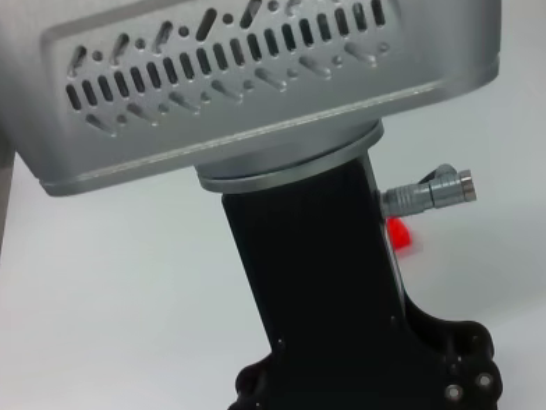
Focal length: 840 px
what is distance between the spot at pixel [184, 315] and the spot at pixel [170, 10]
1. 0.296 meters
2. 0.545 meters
1
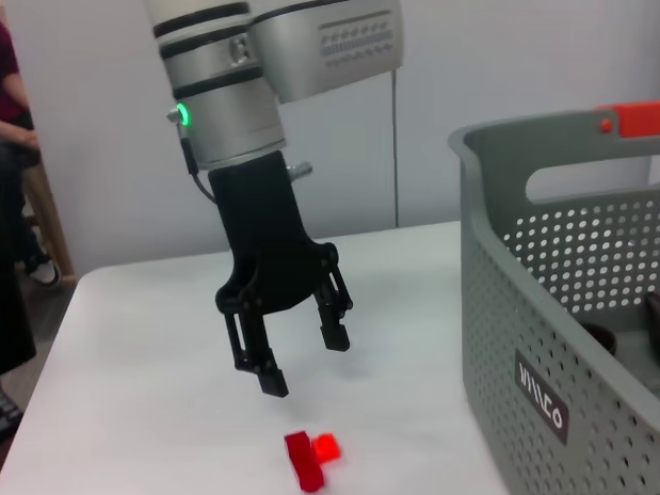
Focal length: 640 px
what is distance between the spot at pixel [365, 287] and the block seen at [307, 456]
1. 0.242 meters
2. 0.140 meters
1
